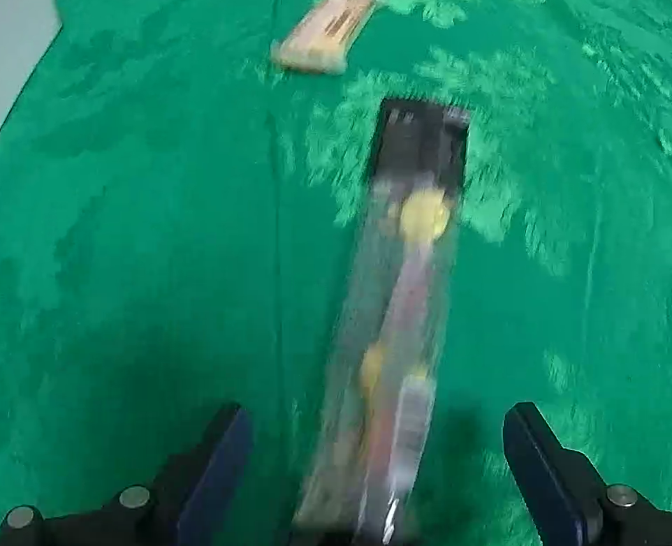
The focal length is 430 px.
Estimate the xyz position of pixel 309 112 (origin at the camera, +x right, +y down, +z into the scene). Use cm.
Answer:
(-1.3, -7.7, 19.7)

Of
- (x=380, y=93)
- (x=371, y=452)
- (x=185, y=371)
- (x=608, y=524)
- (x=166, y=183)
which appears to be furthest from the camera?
(x=380, y=93)

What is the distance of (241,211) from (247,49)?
0.120 metres

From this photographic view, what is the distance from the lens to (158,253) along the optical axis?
15.8 centimetres

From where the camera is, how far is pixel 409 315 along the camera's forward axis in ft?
0.434

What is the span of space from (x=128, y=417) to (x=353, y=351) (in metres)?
0.080

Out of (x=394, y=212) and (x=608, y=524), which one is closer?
(x=608, y=524)

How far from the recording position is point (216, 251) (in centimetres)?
15.9

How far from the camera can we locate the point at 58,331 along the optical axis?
141 millimetres

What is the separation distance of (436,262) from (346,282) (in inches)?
1.29

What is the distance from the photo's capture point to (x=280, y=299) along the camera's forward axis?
150 millimetres

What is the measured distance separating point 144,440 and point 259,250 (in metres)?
0.080

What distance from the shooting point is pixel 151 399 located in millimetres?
131

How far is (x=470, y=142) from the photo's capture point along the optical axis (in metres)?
0.192

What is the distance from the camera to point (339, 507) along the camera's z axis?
10.1cm

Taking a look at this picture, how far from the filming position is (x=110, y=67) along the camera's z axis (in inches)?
8.65

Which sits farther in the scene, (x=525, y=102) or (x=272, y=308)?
(x=525, y=102)

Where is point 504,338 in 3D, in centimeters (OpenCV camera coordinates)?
(6.0, 2.3, 14.5)

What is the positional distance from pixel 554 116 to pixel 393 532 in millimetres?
220

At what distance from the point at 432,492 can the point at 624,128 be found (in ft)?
0.774

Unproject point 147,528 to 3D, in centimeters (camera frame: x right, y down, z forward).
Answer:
(-3.7, 4.7, 6.5)

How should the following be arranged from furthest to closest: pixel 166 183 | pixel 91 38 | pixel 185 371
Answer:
pixel 91 38
pixel 166 183
pixel 185 371

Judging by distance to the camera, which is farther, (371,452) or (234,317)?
(234,317)
